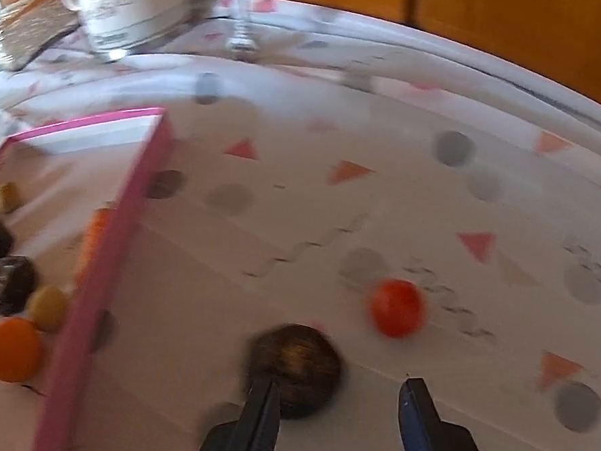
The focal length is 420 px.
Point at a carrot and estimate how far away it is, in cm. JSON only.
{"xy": [94, 232], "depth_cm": 23.0}
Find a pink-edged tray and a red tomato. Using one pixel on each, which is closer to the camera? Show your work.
Pink-edged tray: pixel (22, 427), depth ~ 17.4 cm
Red tomato: pixel (398, 308), depth ~ 20.9 cm
Depths: 17.4 < 20.9
Closer to the camera: pink-edged tray
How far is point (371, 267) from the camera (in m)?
0.247
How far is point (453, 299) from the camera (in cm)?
23.4
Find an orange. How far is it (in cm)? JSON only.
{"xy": [11, 348], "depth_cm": 16.9}
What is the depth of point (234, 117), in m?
0.324
